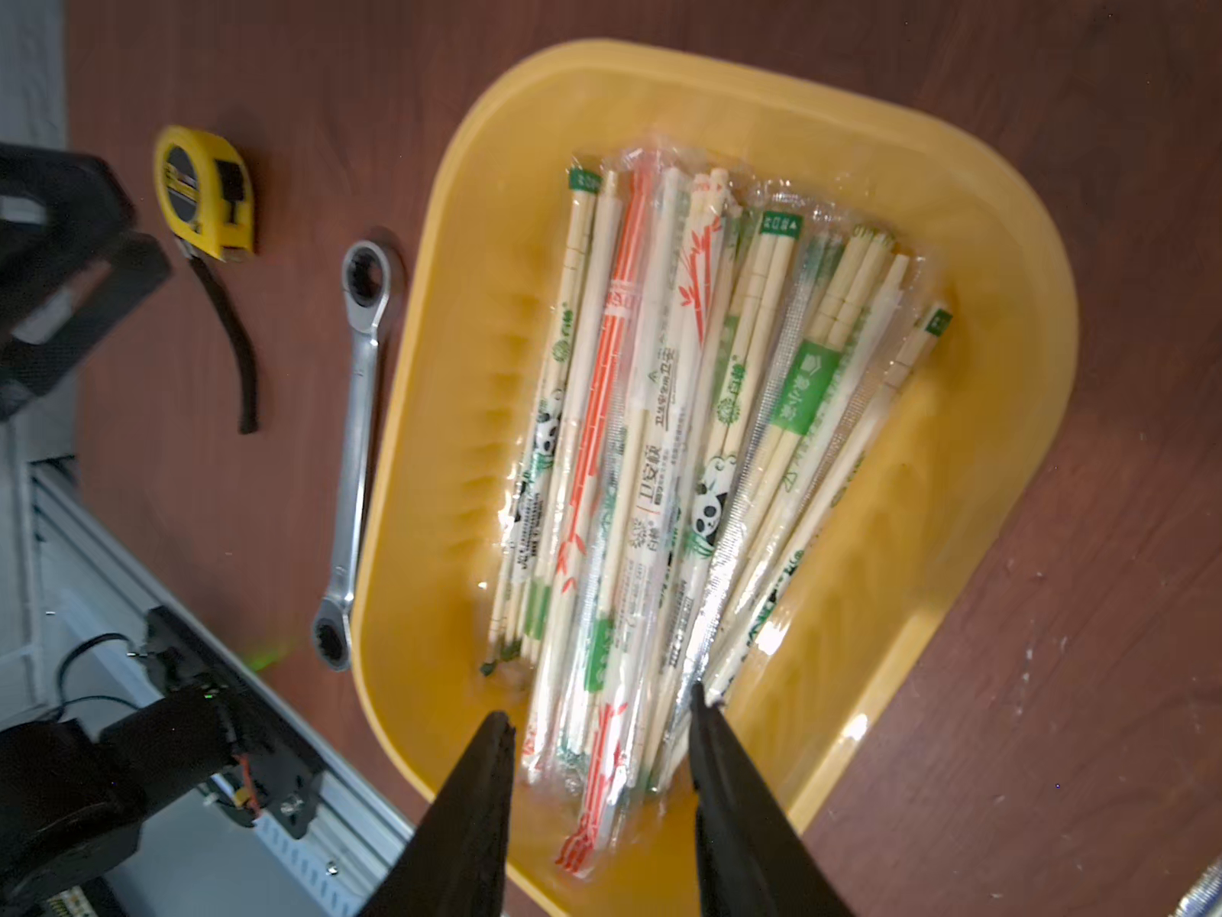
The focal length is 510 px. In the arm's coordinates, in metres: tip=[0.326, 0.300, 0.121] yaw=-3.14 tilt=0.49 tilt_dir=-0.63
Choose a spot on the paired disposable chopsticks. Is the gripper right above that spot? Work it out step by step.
Paired disposable chopsticks: pixel (661, 412)
Going straight down, the gripper lands at: (722, 562)
Error right in the image ≈ -0.023 m
Error up in the image ≈ 0.048 m
Image right, in the arm's axes = (cos(yaw), sin(yaw)) = (cos(-3.14), sin(-3.14)) = (-1.000, -0.002)
Image up, in the arm's axes = (-sin(yaw), cos(yaw)) = (0.002, -1.000)
Move = error right * image right + error up * image up = -0.023 * (-1.000, -0.002) + 0.048 * (0.002, -1.000) = (0.023, -0.048) m
New position = tip + move = (0.326, 0.300) + (0.023, -0.048) = (0.349, 0.252) m
Length of the move = sqrt(0.023^2 + (-0.048)^2) = 0.053 m
Lined up (within 0.02 m)? 0.053 >= 0.02, so no
